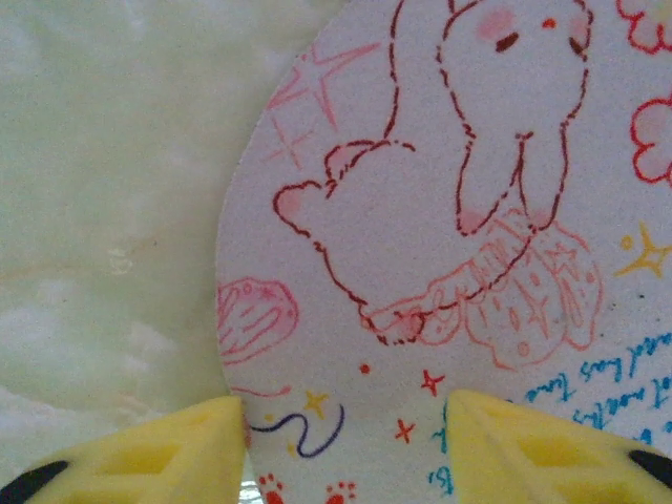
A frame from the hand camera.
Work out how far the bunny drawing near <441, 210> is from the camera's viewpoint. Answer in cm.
I'd say 8.7 cm.
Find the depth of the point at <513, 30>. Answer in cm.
Somewhere near 8.2 cm.
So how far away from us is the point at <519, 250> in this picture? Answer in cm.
The depth is 8.9 cm.
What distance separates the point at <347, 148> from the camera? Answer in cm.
I'd say 8.5 cm.
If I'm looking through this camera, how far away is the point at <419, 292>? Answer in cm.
I'd estimate 9.0 cm.
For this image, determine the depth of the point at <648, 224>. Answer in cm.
About 8.8 cm from the camera.
